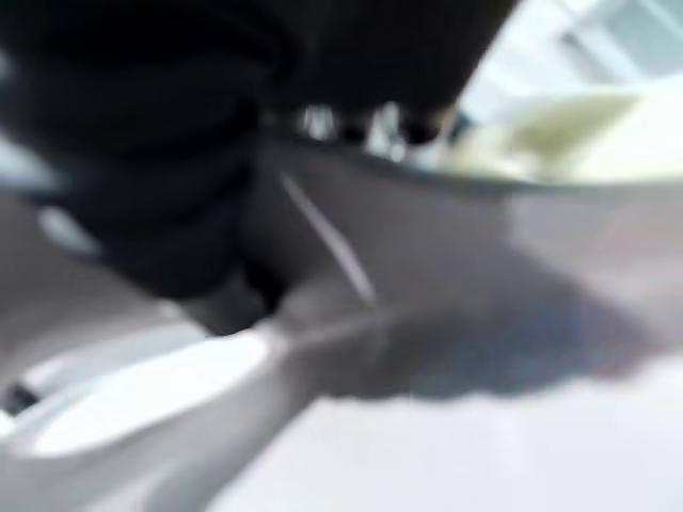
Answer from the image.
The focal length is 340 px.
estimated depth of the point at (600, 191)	13 cm
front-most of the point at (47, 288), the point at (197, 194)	The point at (197, 194)
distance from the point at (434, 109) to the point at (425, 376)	10 cm
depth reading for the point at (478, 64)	8 cm
